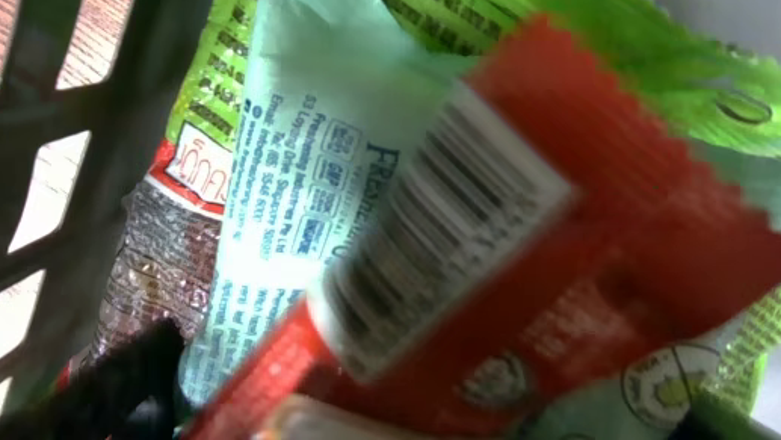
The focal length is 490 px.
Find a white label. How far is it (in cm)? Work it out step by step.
Location: (479, 192)
Opposite edges: (328, 342), (520, 139)
Apparent size = sqrt((520 - 328)^2 + (342 - 139)^2) = 279 px
Real size: about 3.4 cm
Depth = focal length * real size / apparent size = 490 * 3.4 / 279 = 6.0 cm
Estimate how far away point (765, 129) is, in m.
0.082
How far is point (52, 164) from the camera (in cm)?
8.6
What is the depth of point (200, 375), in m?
0.079
